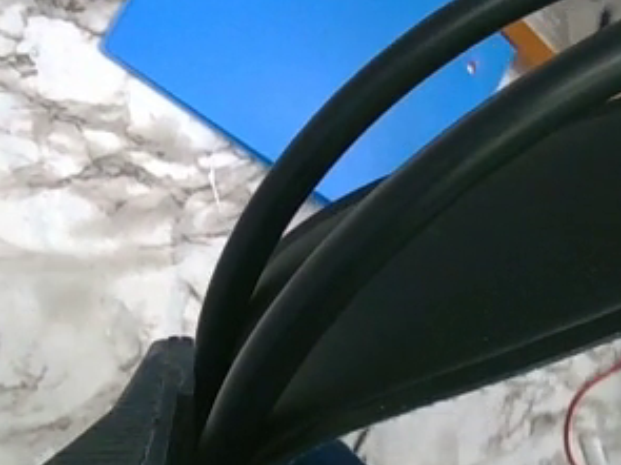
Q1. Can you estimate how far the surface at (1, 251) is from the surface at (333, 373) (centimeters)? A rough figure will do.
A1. 35 centimeters

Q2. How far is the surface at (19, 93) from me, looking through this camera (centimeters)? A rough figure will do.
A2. 41 centimeters

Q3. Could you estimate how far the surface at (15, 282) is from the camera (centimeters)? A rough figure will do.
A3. 41 centimeters

